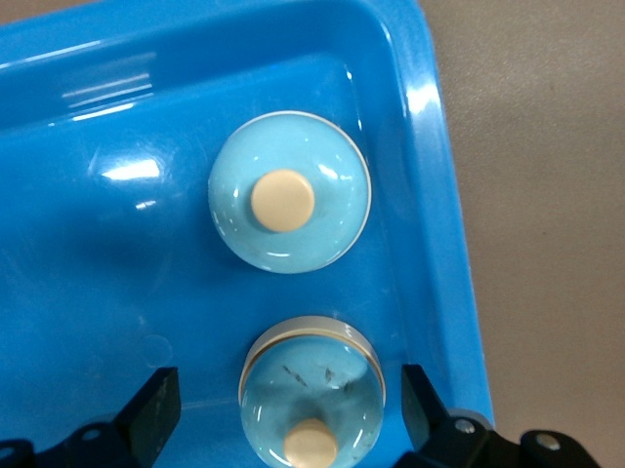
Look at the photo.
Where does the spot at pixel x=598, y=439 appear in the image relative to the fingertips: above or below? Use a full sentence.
In the image, the spot at pixel x=598, y=439 is below the fingertips.
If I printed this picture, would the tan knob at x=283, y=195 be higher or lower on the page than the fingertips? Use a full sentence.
The tan knob at x=283, y=195 is higher in the picture.
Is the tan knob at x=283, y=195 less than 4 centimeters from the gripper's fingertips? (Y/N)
N
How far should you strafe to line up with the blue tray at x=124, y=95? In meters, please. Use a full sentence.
The left/right displacement of the blue tray at x=124, y=95 relative to the tool tip is 0.065 meters to the left.
